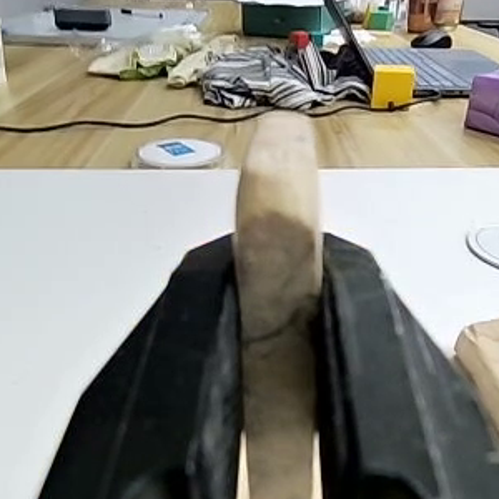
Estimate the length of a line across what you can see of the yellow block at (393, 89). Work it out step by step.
Actual span ≈ 4.3 cm
Edges: (393, 65), (393, 107)
Span in pixels = 107 − 65 = 42 px
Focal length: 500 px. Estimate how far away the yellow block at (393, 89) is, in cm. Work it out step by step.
Distance from the camera = focal length × actual span ÷ span in pixels = 500 × 4.3 ÷ 42 = 51.2 cm
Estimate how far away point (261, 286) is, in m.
0.07
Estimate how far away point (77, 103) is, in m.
0.50
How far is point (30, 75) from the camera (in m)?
0.59
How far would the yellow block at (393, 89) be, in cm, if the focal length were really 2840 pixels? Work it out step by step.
Distance from the camera = focal length × actual span ÷ span in pixels = 2840 × 4.3 ÷ 42 = 290.8 cm
